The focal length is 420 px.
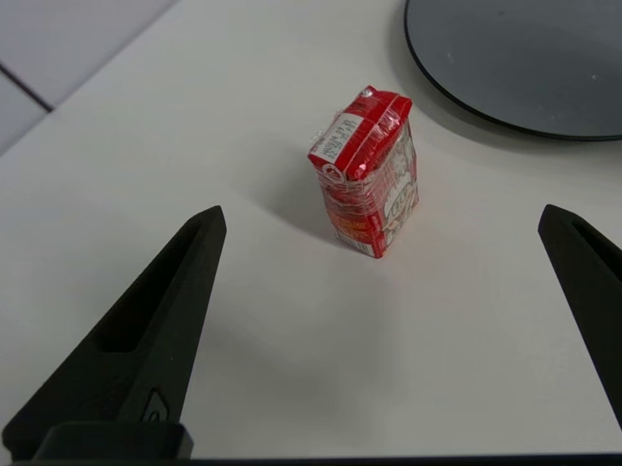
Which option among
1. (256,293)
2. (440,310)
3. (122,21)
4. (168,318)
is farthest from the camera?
(122,21)

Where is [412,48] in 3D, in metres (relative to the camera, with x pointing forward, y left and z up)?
(0.286, -0.071, 0.128)

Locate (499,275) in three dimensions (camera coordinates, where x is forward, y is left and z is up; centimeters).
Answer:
(22.6, -10.7, -2.4)

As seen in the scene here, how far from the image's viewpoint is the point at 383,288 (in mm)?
239

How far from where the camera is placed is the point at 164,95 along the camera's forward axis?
0.35 meters

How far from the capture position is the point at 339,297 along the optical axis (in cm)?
24.4

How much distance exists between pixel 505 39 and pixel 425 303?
8.10 inches

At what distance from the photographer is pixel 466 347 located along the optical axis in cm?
21.4

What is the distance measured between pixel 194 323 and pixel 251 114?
248 mm

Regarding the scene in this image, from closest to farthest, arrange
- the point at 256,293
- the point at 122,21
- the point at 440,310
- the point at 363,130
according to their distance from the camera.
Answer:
the point at 363,130 → the point at 440,310 → the point at 256,293 → the point at 122,21

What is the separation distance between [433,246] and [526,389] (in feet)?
0.30

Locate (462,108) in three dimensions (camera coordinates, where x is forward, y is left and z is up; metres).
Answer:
(0.281, -0.105, 0.087)

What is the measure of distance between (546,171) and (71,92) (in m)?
0.39

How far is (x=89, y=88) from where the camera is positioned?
378 millimetres

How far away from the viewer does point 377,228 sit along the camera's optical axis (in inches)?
8.67

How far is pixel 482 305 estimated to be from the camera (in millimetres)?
221

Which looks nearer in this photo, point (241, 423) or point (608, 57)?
point (241, 423)

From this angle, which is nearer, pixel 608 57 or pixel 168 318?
pixel 168 318

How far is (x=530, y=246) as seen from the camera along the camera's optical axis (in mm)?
228

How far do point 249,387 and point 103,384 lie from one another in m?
0.17

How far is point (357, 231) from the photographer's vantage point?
221 millimetres

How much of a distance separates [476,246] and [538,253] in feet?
0.11

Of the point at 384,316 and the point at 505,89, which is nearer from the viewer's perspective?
the point at 384,316
